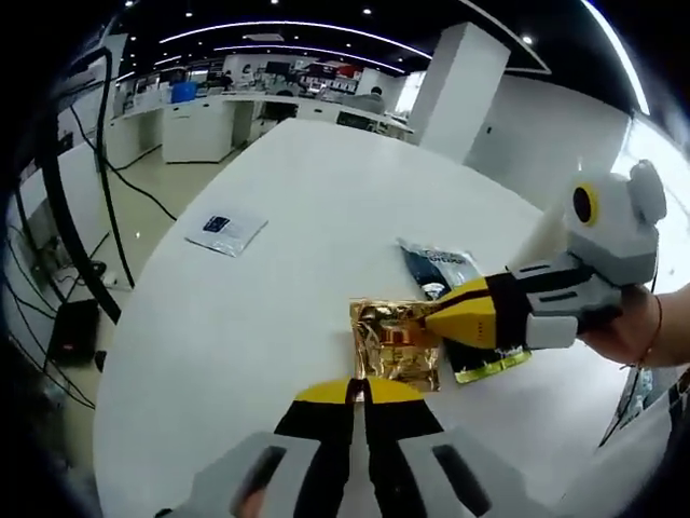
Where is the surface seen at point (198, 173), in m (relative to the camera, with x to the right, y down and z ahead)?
(-1.524, -0.971, 1.679)

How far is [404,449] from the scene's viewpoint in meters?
0.052

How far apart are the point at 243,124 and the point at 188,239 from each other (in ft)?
9.607

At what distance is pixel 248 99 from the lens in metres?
1.634

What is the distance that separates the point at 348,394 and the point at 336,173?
0.340m

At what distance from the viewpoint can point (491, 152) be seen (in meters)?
2.435

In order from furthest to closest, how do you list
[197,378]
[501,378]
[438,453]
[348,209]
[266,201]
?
[348,209], [266,201], [501,378], [197,378], [438,453]

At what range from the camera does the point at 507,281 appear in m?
0.130

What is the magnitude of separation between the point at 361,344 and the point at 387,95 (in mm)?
5263

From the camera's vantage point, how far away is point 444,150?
2.263 metres

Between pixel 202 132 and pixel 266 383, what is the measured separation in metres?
2.611

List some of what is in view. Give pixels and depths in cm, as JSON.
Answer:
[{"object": "big white table", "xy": [280, 204], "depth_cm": 23.8}, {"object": "dark label", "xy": [216, 225], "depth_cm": 18.6}, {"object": "shiny gold packet", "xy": [394, 342], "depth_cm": 12.8}]

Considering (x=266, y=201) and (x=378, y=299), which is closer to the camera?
(x=378, y=299)

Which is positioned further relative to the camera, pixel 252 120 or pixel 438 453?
pixel 252 120

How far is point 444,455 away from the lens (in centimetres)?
4.8

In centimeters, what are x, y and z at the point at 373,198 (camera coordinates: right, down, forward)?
(2.6, -10.6, 31.2)

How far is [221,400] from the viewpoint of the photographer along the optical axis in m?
0.093

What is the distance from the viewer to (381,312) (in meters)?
0.136
